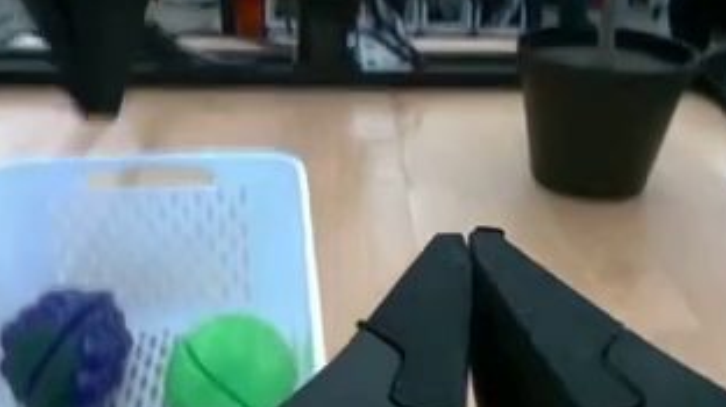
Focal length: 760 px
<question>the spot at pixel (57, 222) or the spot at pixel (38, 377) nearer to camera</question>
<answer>The spot at pixel (38, 377).</answer>
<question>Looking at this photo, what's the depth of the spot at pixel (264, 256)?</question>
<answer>0.369 meters.</answer>
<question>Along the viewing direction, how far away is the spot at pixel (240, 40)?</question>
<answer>0.770 meters.</answer>
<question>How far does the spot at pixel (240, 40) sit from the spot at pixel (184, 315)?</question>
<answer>0.456 meters.</answer>
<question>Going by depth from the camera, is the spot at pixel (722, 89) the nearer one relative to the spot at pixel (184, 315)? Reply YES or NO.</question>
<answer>NO.</answer>
